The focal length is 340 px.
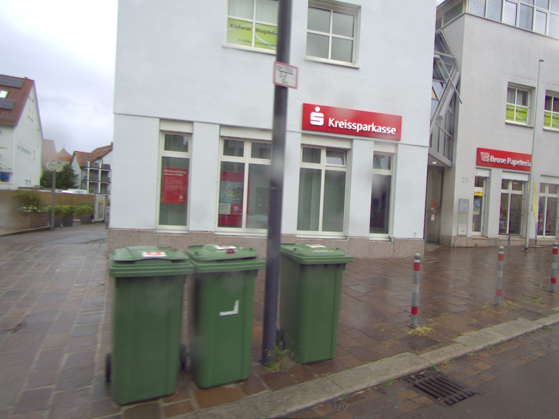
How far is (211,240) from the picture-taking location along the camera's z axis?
341 inches

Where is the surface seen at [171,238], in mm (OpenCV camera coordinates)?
(-2624, 672, 8435)

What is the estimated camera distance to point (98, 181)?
78.9 m

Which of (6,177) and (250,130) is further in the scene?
(6,177)

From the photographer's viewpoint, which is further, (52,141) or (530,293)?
(52,141)

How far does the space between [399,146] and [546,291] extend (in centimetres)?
496

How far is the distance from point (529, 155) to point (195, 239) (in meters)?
12.1

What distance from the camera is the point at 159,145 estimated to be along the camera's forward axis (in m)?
8.60

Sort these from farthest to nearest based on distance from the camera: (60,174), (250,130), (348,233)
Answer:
(60,174), (348,233), (250,130)

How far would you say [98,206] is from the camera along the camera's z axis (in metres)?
24.6

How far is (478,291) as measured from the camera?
13.7 meters

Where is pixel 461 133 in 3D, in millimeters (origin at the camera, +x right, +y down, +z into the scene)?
(7065, -2825, 13211)

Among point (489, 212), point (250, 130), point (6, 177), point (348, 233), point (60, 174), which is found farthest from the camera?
point (60, 174)

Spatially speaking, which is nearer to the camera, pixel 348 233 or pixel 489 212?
pixel 348 233

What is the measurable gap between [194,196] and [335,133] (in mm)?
4076

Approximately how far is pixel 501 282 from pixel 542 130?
12.9 m

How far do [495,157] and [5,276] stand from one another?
15743 millimetres

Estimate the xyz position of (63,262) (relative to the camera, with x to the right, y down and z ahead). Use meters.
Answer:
(-4.53, 1.06, 7.36)

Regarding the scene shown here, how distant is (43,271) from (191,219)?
3136 millimetres

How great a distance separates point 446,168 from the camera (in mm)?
13469

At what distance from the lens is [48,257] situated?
780 cm

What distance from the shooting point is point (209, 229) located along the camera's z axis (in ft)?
28.5

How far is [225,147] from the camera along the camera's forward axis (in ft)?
30.2
